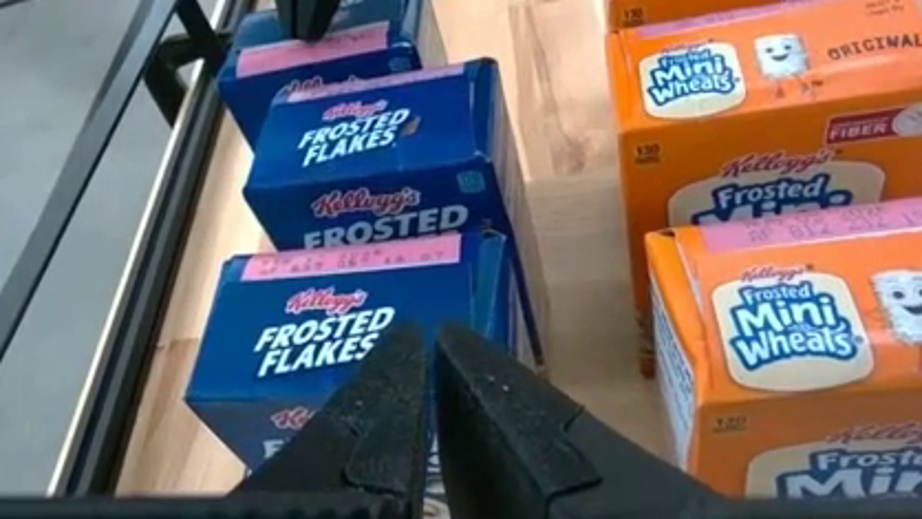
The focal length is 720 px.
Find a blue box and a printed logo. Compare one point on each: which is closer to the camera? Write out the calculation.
Blue box: pixel (384, 36), depth ≈ 23.0 cm
Printed logo: pixel (693, 76), depth ≈ 17.2 cm
Compare the depths: 17.2 < 23.0
Closer: printed logo
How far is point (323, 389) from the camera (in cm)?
15.0
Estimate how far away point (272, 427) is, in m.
0.162
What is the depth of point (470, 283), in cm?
15.5
